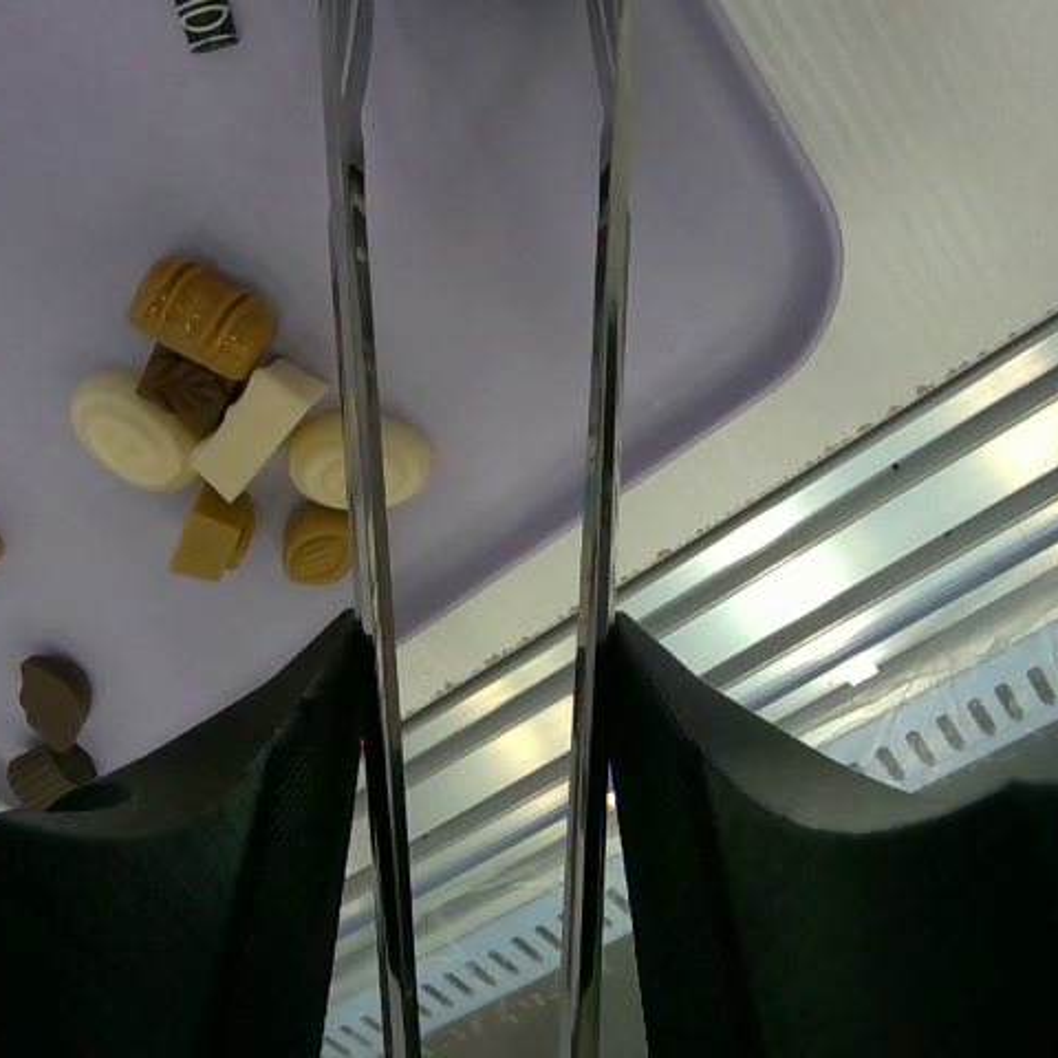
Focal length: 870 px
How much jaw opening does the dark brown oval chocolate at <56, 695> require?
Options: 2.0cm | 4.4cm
2.0cm
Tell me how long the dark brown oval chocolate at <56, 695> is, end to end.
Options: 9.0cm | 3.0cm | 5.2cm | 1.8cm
3.0cm
